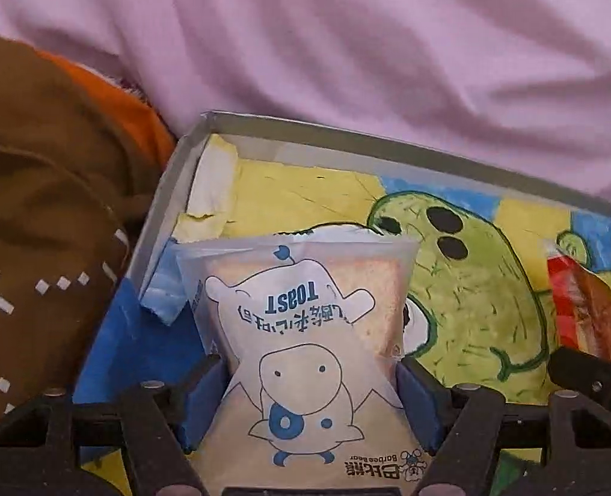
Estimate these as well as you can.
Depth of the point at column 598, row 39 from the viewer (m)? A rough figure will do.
~0.25 m
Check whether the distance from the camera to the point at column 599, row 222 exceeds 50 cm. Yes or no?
no
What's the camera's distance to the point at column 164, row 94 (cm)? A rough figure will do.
~25 cm
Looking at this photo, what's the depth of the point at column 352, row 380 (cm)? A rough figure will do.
~13 cm
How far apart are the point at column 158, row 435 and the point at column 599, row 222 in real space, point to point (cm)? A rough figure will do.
~35 cm
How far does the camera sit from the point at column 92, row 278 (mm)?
~164 mm
